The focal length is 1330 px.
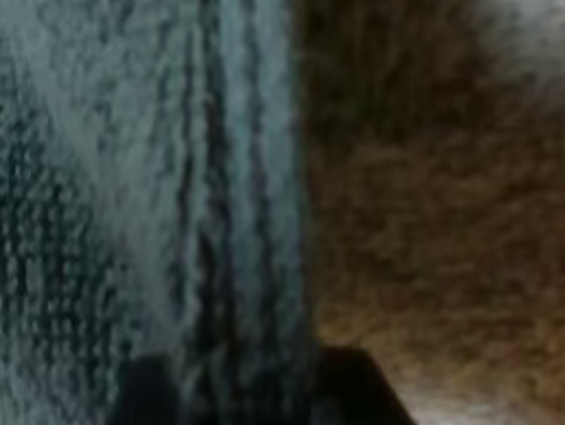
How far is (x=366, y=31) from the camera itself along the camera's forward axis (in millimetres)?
133

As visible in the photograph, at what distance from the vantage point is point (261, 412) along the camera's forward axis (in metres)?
0.095

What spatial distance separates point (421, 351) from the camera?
0.479 ft

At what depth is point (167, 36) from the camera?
11.5 centimetres

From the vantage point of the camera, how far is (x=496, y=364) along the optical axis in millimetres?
143

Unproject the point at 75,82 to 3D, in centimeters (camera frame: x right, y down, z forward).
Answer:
(-2.0, -1.2, 12.6)

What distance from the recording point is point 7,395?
15.3 centimetres

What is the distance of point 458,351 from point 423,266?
0.40 inches

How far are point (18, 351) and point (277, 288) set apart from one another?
2.25 inches

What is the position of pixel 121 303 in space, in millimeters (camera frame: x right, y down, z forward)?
(-16, 9, 132)

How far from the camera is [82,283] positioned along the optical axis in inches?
5.40

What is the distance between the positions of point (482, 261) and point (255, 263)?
0.044 metres

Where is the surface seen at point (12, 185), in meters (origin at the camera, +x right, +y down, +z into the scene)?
(-0.029, -0.003, 0.140)

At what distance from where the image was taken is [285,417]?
0.095 m

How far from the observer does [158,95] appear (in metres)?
0.117

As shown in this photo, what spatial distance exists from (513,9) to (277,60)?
0.094ft
